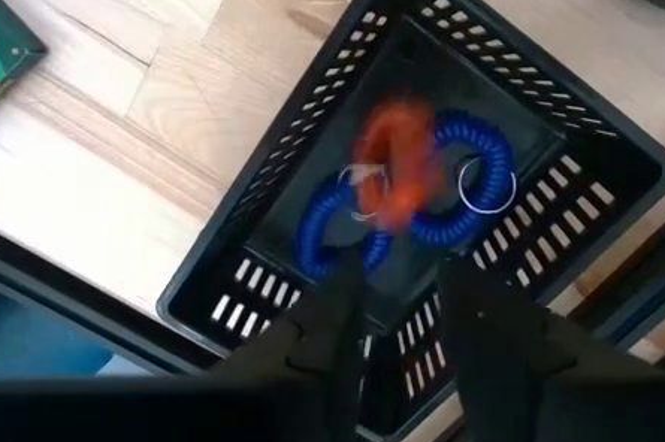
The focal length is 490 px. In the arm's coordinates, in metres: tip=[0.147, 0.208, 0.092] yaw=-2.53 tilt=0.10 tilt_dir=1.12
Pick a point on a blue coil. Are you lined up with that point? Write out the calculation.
Blue coil: pixel (438, 230)
Spot straight below the gripper: (408, 143)
Offset right in the image ≈ 0.015 m
Offset up in the image ≈ -0.038 m
Image right, in the arm's axes = (cos(yaw), sin(yaw)) = (cos(-2.53), sin(-2.53)) = (-0.819, -0.574)
Image up, in the arm's axes = (-sin(yaw), cos(yaw)) = (0.574, -0.819)
Move = offset right × image right + offset up × image up = 0.015 × (-0.819, -0.574) + (-0.038) × (0.574, -0.819) = (-0.034, 0.023) m
New position = tip + move = (0.147, 0.208) + (-0.034, 0.023) = (0.113, 0.231) m
Distance to move = √((-0.034)² + 0.023²) = 0.041 m
Lined up (within 0.02 m)? 0.041 ≥ 0.02, so no
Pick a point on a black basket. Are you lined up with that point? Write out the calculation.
Black basket: pixel (244, 291)
Spot straight below the gripper: (408, 143)
Offset right in the image ≈ -0.067 m
Offset up in the image ≈ -0.061 m
Image right, in the arm's axes = (cos(yaw), sin(yaw)) = (cos(-2.53), sin(-2.53)) = (-0.819, -0.574)
Image up, in the arm's axes = (-sin(yaw), cos(yaw)) = (0.574, -0.819)
Move = offset right × image right + offset up × image up = -0.067 × (-0.819, -0.574) + (-0.061) × (0.574, -0.819) = (0.020, 0.088) m
New position = tip + move = (0.147, 0.208) + (0.020, 0.088) = (0.167, 0.296) m
Distance to move = √(0.020² + 0.088²) = 0.090 m
Lined up (within 0.02 m)? 0.090 ≥ 0.02, so no
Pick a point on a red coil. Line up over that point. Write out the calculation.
Red coil: pixel (399, 150)
Spot straight below the gripper: (408, 143)
Offset right in the image ≈ -0.003 m
Offset up in the image ≈ -0.003 m
Image right, in the arm's axes = (cos(yaw), sin(yaw)) = (cos(-2.53), sin(-2.53)) = (-0.819, -0.574)
Image up, in the arm's axes = (-sin(yaw), cos(yaw)) = (0.574, -0.819)
Move = offset right × image right + offset up × image up = -0.003 × (-0.819, -0.574) + (-0.003) × (0.574, -0.819) = (0.001, 0.004) m
New position = tip + move = (0.147, 0.208) + (0.001, 0.004) = (0.148, 0.212) m
Distance to move = √(0.001² + 0.004²) = 0.004 m
Already lined up (within 0.02 m)? 0.004 < 0.02, so yes
